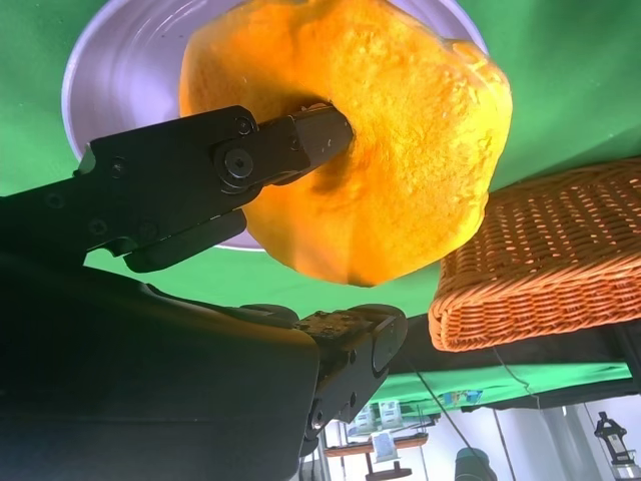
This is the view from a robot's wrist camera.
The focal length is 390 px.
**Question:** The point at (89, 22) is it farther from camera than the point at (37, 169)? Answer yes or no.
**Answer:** no

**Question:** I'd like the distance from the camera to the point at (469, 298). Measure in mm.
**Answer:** 241 mm or so.

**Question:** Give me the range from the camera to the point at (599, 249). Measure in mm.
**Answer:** Roughly 233 mm.

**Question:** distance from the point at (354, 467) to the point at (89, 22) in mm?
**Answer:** Somewhere around 2027 mm.

